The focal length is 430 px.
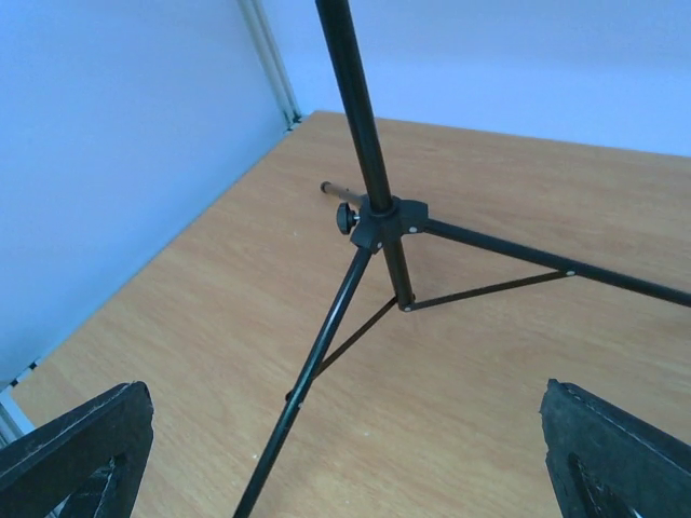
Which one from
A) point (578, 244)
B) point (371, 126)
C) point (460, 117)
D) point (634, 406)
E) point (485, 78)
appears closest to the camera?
point (371, 126)

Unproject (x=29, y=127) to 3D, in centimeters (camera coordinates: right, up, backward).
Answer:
(-41.7, 17.1, -55.9)

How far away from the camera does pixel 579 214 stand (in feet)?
1.697

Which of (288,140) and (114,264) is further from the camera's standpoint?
(288,140)

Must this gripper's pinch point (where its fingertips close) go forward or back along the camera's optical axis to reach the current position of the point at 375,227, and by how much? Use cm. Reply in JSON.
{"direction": "forward", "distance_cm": 25.2}

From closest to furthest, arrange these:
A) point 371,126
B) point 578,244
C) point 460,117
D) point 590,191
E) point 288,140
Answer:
point 371,126, point 578,244, point 590,191, point 460,117, point 288,140

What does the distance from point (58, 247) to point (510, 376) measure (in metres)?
0.639

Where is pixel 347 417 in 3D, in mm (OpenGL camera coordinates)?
(5, -161, -422)

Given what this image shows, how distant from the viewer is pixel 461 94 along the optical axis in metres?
0.654

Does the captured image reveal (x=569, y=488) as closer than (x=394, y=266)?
Yes

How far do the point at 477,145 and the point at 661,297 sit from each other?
1.180 ft

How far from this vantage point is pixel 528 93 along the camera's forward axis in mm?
593

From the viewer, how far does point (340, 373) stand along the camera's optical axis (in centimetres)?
45.6

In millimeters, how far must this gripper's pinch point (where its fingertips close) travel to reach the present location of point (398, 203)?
272

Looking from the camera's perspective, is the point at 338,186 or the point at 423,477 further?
the point at 338,186

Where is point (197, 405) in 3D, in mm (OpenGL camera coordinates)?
(-164, -168, -475)

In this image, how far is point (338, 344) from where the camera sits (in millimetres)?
482

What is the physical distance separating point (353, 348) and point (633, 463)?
415 millimetres

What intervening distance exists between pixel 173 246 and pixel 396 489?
19.78 inches

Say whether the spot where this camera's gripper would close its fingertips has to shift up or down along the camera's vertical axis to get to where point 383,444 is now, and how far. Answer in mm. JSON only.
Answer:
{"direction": "down", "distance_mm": 142}

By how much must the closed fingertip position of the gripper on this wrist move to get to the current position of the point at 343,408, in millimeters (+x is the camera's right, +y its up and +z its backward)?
(1, -120, -333)

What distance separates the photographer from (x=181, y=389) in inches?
19.50

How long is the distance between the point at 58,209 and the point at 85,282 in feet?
0.407

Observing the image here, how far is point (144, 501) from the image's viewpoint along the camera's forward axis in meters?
0.416

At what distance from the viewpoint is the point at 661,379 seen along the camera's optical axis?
37.0 cm

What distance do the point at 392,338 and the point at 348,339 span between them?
4.9 cm

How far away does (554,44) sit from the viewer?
1.739ft
